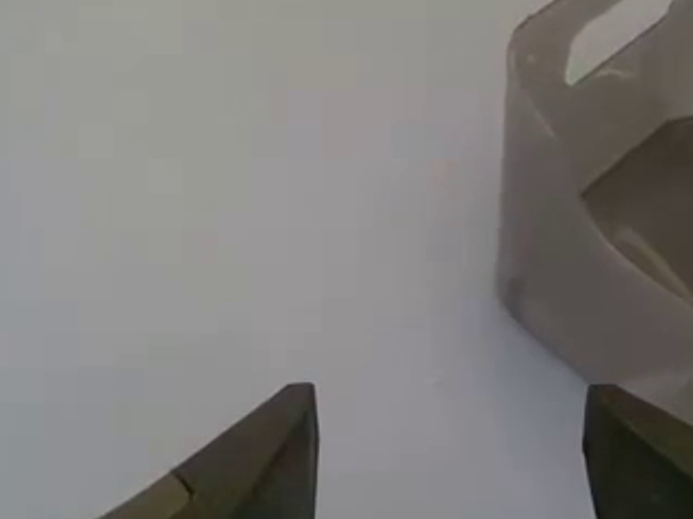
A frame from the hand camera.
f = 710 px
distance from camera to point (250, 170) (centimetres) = 25.3
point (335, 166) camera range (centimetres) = 25.1
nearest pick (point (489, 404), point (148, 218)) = point (489, 404)
